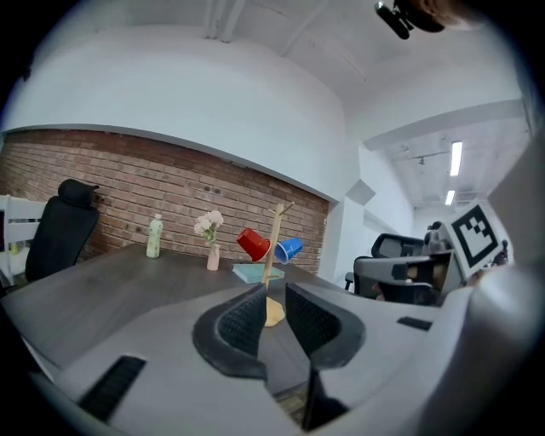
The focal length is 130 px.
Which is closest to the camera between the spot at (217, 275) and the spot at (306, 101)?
The spot at (217, 275).
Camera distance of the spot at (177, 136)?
Roughly 58.0 centimetres.
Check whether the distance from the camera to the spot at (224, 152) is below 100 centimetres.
Yep.
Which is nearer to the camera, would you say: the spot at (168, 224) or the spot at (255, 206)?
The spot at (168, 224).
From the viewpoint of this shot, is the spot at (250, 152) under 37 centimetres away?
Nope.
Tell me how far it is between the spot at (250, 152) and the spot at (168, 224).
Roughly 71.1 centimetres.
